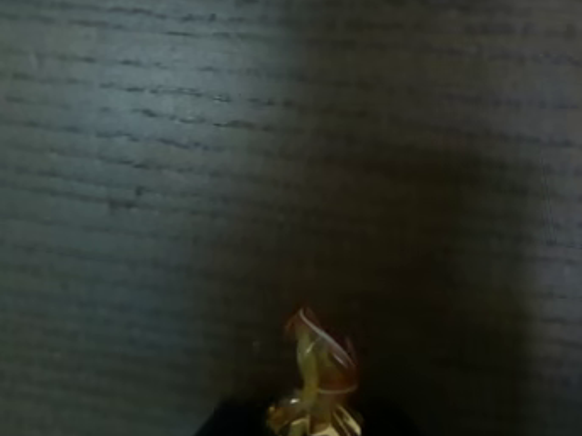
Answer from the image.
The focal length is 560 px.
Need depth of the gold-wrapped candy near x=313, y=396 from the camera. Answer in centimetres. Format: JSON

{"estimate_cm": 8.8}

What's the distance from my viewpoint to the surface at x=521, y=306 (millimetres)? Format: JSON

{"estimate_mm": 89}

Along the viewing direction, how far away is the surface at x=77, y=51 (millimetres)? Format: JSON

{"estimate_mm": 88}

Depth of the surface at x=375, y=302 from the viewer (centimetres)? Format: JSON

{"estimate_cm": 9.1}

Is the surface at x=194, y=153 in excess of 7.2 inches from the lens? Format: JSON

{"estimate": false}

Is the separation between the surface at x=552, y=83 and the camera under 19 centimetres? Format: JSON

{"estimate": true}

